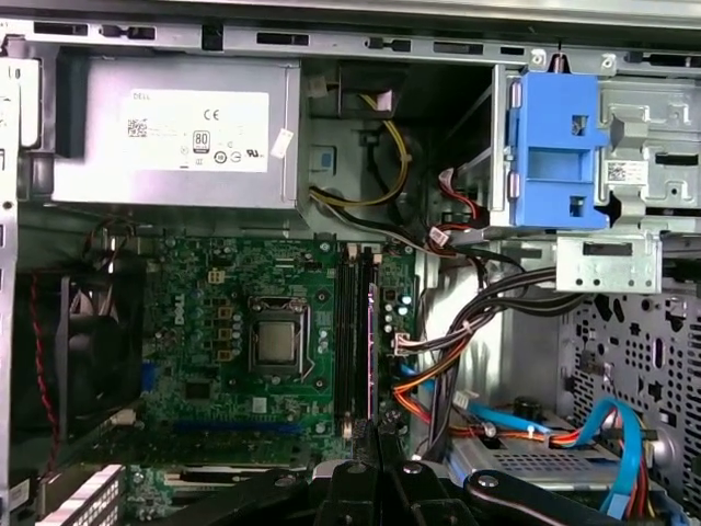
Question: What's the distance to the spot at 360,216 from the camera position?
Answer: 38.5 centimetres

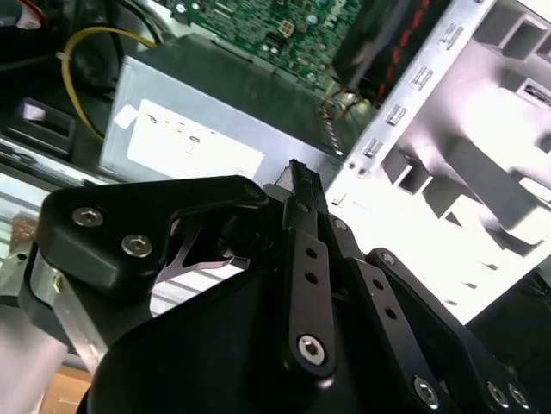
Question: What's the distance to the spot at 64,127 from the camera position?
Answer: 21.8 centimetres

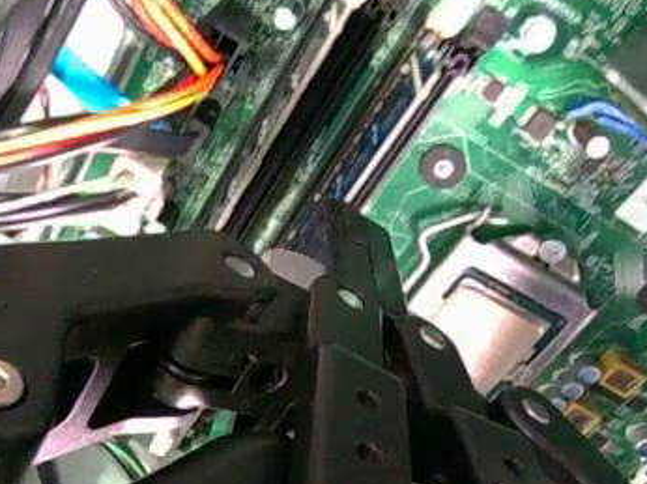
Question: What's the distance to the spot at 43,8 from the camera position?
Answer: 13.1 centimetres

